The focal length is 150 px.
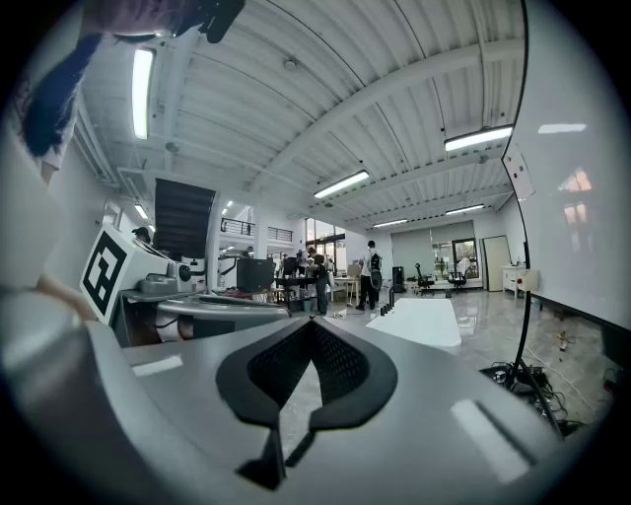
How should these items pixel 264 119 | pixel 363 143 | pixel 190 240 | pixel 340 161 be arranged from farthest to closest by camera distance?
pixel 190 240, pixel 340 161, pixel 363 143, pixel 264 119

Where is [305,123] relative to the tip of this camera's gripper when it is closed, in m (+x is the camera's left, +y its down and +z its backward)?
(0.127, -1.650, -1.440)

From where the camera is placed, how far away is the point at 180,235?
256.5cm

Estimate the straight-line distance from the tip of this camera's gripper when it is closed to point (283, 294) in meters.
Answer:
3.360

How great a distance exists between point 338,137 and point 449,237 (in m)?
5.110

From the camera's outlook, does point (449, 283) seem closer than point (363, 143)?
No

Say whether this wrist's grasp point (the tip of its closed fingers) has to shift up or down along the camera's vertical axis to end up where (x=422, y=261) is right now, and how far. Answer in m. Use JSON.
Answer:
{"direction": "down", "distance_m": 0.370}

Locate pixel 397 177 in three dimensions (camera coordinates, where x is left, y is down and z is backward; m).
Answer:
(-1.581, -1.412, -2.493)

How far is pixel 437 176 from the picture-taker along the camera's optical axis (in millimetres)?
2359

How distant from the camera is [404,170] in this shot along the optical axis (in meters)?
2.359

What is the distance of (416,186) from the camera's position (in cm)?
287.6

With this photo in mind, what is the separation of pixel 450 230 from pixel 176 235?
7899 mm

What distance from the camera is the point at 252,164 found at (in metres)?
2.030

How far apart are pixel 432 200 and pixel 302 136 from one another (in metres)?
3.853

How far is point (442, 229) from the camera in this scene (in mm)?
4338

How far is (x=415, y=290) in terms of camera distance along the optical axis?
185.33 inches

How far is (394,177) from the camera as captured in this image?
253.9 centimetres

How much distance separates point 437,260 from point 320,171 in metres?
4.959

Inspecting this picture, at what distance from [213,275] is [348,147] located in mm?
3355

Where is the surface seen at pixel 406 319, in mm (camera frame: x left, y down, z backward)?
(-866, 657, -1218)

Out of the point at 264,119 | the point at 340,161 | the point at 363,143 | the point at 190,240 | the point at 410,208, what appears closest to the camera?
the point at 264,119

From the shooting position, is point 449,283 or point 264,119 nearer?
point 264,119

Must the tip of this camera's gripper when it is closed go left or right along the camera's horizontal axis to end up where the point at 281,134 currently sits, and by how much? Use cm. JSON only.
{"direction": "left", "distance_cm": 45.8}

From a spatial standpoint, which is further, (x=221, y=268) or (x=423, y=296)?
(x=423, y=296)

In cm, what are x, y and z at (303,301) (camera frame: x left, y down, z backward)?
(29.5, 119.5, -336.6)

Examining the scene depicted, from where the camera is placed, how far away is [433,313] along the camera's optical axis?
48.50 inches

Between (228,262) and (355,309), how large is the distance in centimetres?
315.7
